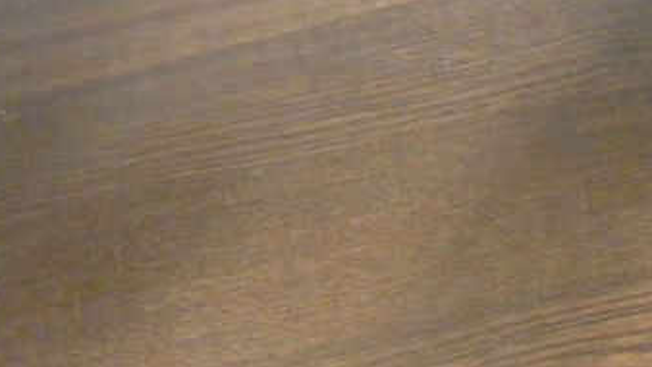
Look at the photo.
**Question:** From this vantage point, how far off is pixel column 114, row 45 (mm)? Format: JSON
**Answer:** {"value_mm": 505}

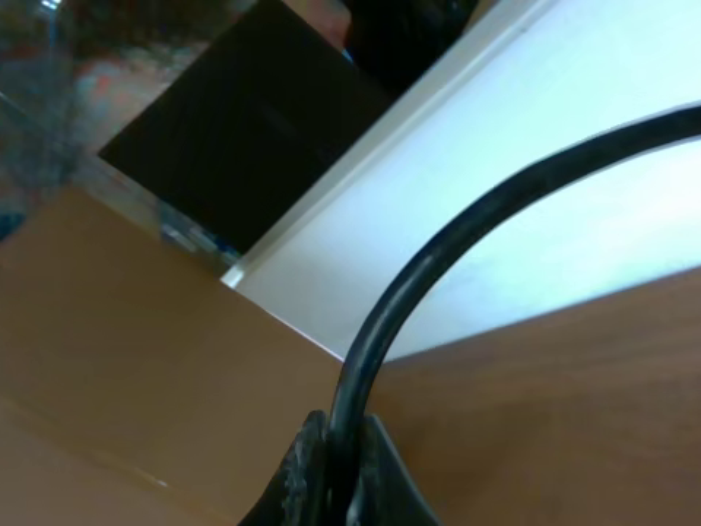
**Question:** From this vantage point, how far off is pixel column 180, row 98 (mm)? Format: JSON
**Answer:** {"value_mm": 1169}

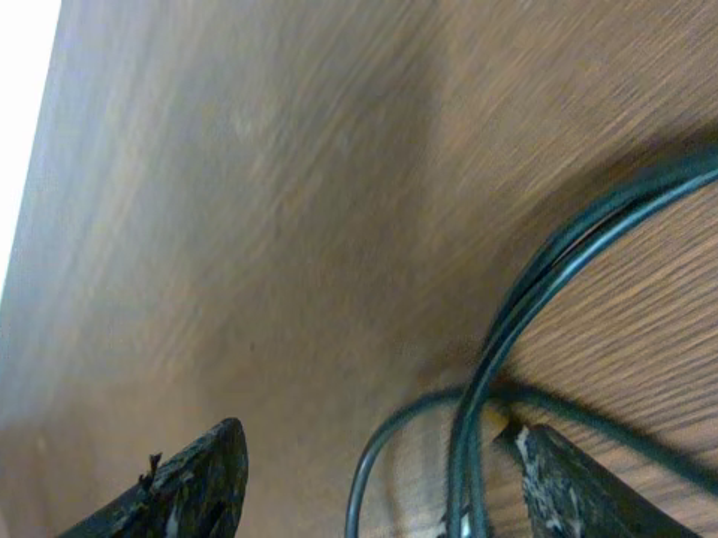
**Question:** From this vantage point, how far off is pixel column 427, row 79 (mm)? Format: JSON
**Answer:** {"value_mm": 160}

